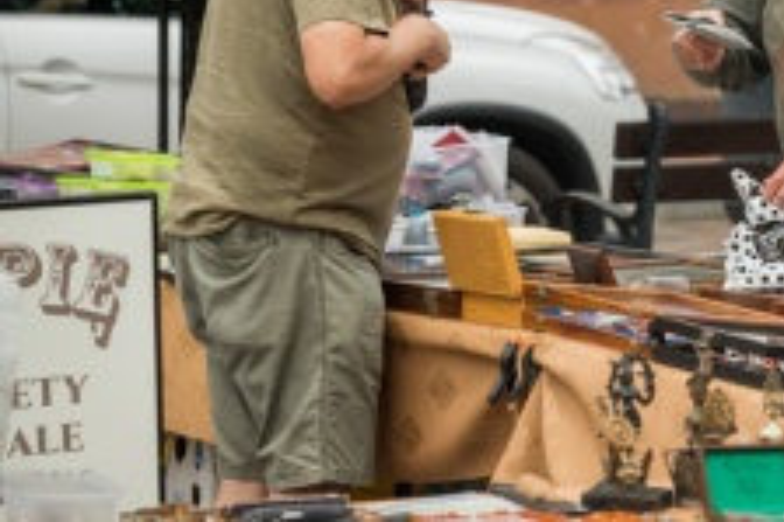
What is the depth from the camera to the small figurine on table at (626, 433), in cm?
948.0
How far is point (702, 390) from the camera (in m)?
9.397
